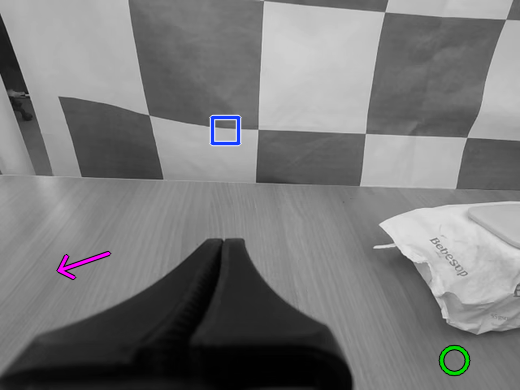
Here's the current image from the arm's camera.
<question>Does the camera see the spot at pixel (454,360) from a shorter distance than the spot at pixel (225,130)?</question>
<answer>Yes.</answer>
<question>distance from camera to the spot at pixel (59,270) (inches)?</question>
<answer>11.7 inches.</answer>
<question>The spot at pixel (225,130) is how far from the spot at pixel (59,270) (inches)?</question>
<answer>Around 10.0 inches, point to point.</answer>
